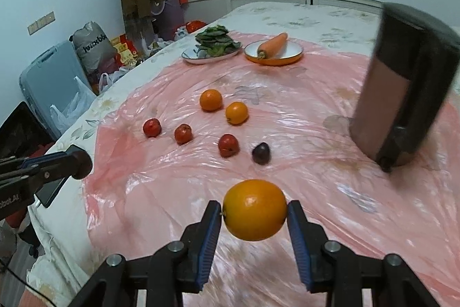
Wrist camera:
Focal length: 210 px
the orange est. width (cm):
3.6
